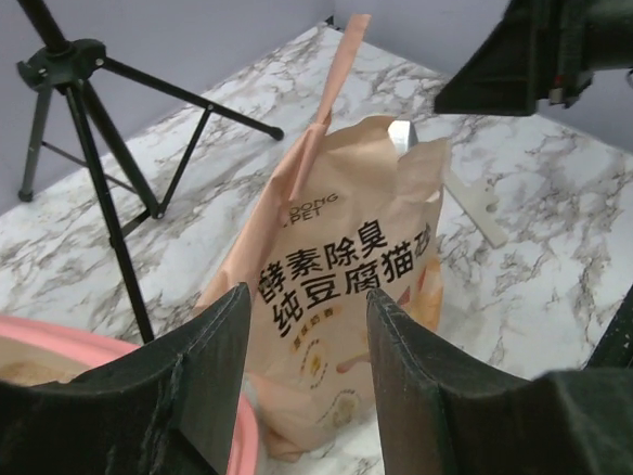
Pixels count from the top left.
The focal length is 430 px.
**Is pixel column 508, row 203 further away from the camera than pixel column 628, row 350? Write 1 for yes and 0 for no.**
1

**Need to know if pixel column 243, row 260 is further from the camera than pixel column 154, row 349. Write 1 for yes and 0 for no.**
1

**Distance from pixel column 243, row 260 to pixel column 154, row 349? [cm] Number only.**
15.7

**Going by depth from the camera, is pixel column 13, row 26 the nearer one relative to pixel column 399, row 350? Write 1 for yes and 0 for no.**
0

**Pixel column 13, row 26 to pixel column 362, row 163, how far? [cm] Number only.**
51.9

